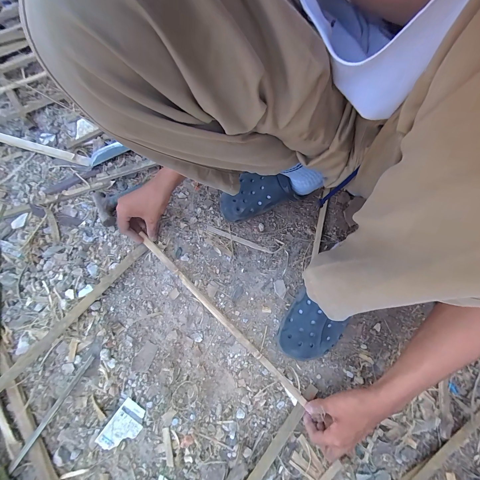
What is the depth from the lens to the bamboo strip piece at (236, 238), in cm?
55.2
